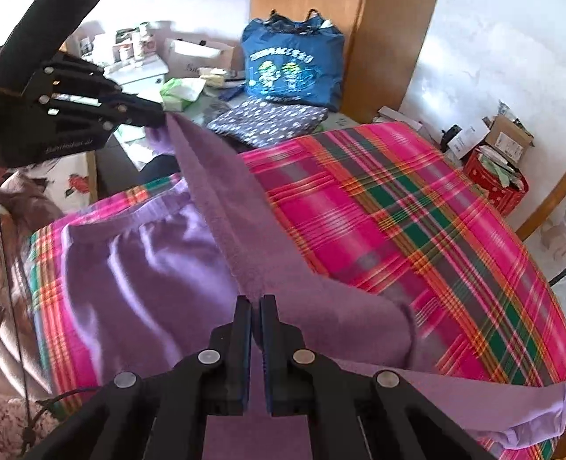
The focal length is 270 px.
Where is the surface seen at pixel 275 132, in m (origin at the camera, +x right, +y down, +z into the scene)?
(-0.012, -0.198, 0.523)

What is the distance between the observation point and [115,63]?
0.878 metres

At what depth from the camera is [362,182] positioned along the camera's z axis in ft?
1.302

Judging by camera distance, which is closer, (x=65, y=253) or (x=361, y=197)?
(x=65, y=253)

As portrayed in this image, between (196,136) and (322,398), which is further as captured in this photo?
(196,136)

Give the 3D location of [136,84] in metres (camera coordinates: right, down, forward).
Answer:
(-0.554, -0.575, 0.830)

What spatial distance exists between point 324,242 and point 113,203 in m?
0.276

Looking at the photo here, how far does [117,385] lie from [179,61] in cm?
145.2

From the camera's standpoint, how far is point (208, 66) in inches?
45.69

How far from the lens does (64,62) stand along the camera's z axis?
0.407 ft

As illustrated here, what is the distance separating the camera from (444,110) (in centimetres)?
116.3

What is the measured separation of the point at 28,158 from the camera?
9.6 cm

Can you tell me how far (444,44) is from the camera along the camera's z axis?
3.131 ft

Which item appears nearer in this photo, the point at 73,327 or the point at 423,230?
the point at 73,327

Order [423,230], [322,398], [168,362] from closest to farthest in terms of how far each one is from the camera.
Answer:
[322,398] → [168,362] → [423,230]

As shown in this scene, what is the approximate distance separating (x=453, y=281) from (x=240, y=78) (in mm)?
842

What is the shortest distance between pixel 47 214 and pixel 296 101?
32.23 inches

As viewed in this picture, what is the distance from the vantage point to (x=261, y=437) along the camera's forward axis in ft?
0.568

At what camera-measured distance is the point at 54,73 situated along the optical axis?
0.373 feet

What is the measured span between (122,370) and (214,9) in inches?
68.06

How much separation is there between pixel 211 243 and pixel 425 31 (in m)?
1.521

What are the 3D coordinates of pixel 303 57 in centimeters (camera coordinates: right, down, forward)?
(6.9, -47.8, 64.3)

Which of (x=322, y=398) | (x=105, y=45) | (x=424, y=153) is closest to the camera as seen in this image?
(x=322, y=398)
